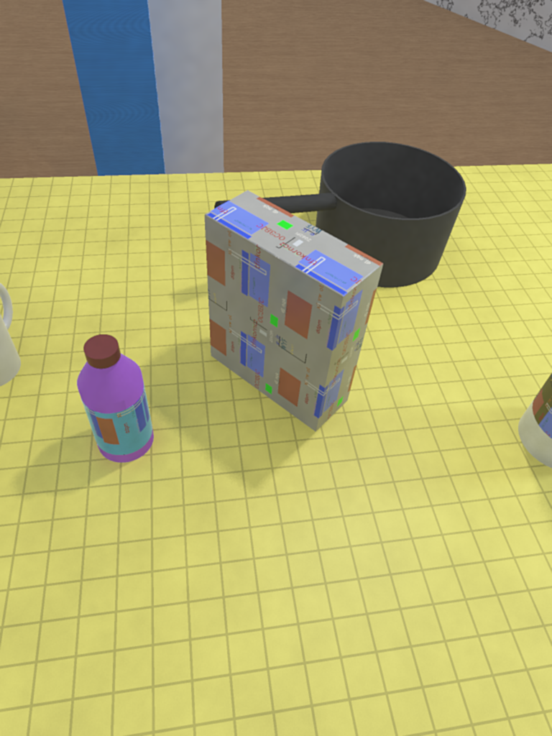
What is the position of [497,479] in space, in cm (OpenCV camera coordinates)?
(23.7, 11.9, 59.0)

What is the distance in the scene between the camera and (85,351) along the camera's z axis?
47.9cm

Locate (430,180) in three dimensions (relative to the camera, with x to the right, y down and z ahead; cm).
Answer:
(23.2, -28.3, 83.0)

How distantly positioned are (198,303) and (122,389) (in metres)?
0.264

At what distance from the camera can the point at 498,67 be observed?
317.8cm

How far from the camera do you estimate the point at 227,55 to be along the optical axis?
306.2cm

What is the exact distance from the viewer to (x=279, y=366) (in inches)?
23.16

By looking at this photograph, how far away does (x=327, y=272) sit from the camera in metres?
0.479

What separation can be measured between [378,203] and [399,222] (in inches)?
8.50

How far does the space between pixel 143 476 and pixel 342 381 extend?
0.231m

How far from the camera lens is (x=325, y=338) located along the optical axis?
509 mm

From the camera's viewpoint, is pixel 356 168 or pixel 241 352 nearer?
pixel 241 352

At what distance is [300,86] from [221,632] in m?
2.923

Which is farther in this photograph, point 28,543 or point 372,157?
point 372,157

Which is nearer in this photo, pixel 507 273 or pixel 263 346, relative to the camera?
pixel 263 346

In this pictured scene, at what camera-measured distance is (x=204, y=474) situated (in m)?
0.573

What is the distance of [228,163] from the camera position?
2.319 metres
